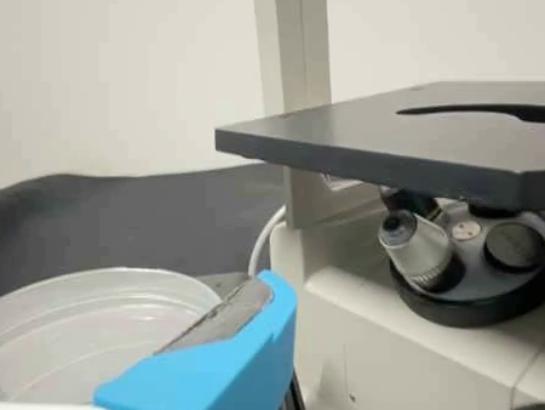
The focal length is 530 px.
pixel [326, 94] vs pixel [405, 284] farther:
pixel [326, 94]
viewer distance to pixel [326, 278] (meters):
0.30
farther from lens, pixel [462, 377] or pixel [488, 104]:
pixel [488, 104]
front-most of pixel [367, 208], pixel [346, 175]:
pixel [346, 175]
